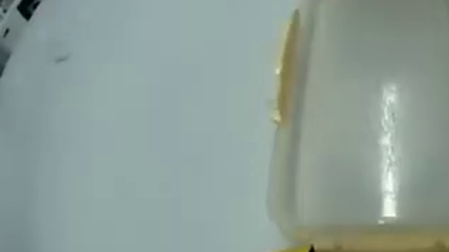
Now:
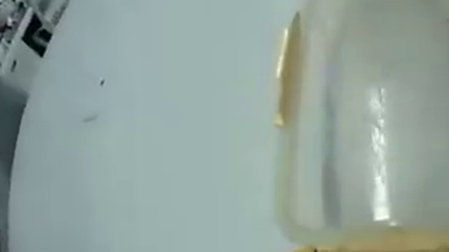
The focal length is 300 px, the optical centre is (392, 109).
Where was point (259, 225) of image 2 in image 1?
[207, 167]
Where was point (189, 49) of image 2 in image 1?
out of view
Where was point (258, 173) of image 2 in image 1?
[217, 104]
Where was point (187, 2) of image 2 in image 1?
out of view
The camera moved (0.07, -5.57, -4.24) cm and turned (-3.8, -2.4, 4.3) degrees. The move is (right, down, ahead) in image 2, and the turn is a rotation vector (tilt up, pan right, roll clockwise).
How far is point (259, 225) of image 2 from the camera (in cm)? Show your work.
In image 1: (207, 167)
Lens distortion: too large to triangulate
Depth by eye ≈ 19.6 cm
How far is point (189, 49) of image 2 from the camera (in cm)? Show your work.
In image 1: out of view, so can't triangulate
Depth by eye ≈ 27.3 cm
